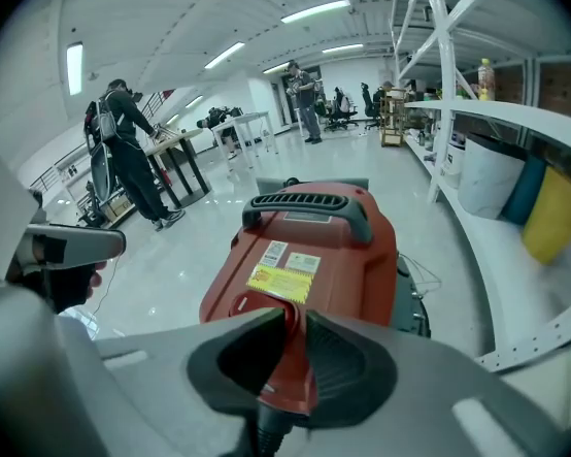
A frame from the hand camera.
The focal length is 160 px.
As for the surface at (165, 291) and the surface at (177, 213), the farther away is the surface at (177, 213).
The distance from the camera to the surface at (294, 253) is 0.15 m.
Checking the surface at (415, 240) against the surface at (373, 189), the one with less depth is the surface at (415, 240).
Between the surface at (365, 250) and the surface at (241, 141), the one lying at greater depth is the surface at (241, 141).
